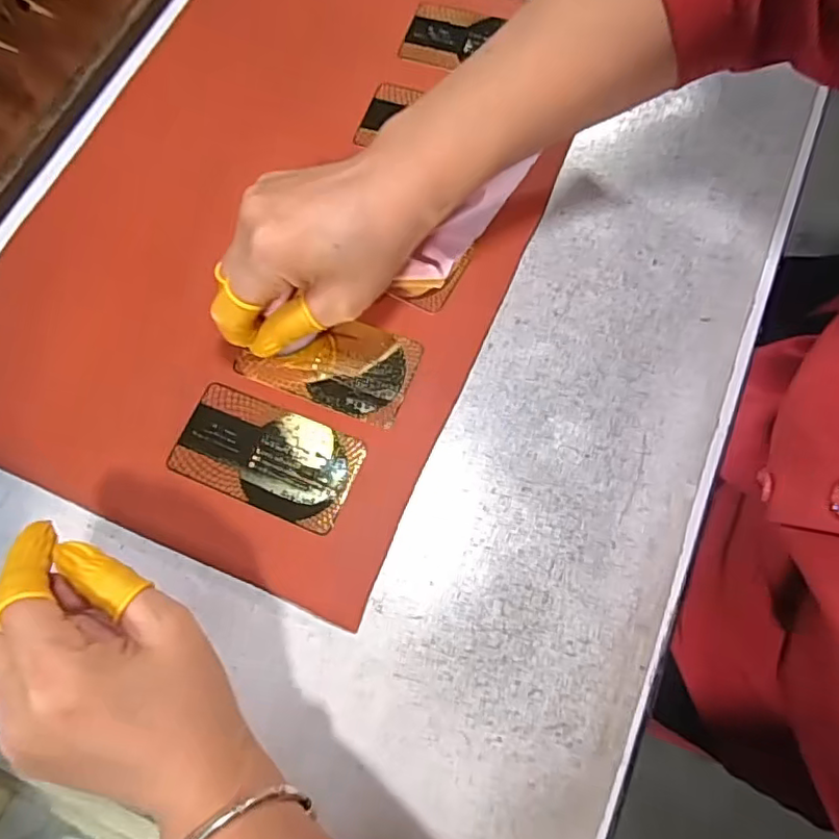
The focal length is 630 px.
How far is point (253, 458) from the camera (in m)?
0.299
